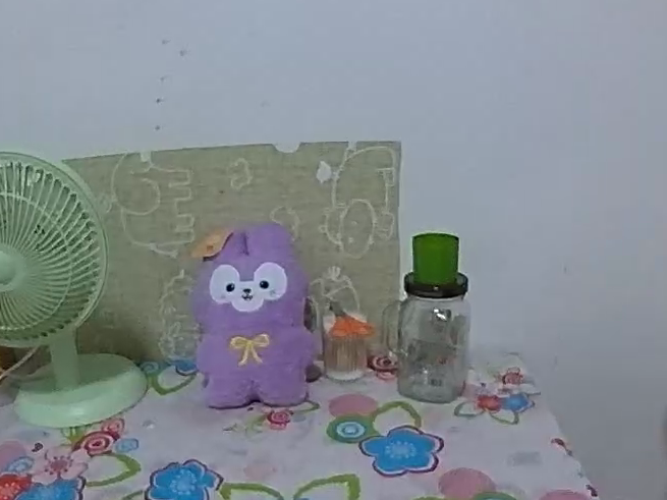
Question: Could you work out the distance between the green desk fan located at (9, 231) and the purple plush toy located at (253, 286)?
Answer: The purple plush toy located at (253, 286) lies at a distance from the green desk fan located at (9, 231) of about 29.0 cm.

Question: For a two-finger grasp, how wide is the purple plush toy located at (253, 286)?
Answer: The breadth of the purple plush toy located at (253, 286) is about 12.7 cm.

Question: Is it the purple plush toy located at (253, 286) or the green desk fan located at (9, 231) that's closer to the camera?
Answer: Looking at the purple plush toy located at (253, 286) and the green desk fan located at (9, 231), what sits nearer the lens is the green desk fan.

